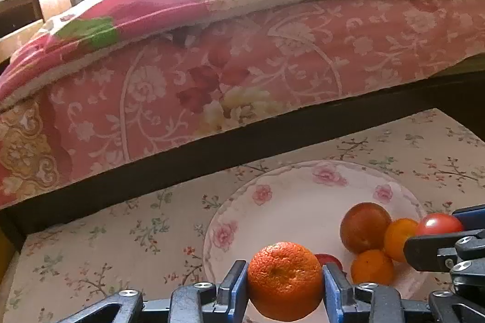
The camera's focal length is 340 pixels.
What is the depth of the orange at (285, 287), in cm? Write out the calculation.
Physical size ~ 3.4 cm
Endpoints: (285, 242), (285, 321)
Size in pixels = 321 - 242 = 79 px
Distance = focal length * physical size / size in pixels = 340 * 3.4 / 79 = 14.6 cm
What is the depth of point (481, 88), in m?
0.430
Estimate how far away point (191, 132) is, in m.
0.354
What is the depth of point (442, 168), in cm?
34.9
